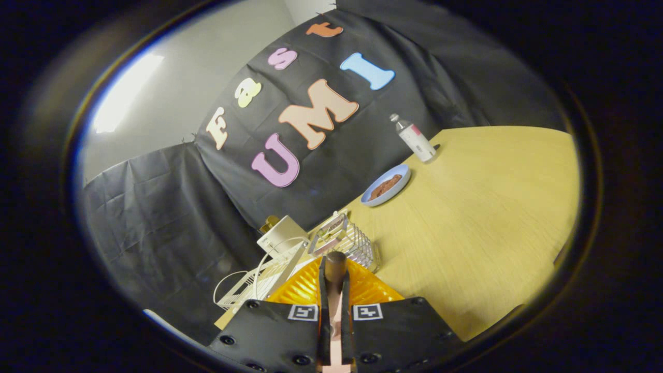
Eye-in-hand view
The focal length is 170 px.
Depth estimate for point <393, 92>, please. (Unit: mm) 629 mm from the camera.
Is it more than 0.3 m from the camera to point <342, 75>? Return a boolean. true
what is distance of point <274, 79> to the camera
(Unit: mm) Maybe 768 mm.
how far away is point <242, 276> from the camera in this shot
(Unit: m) Around 0.820 m.
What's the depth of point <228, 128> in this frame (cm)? Looks like 96.6 cm.
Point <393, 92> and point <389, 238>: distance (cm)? They're about 73.4 cm apart.
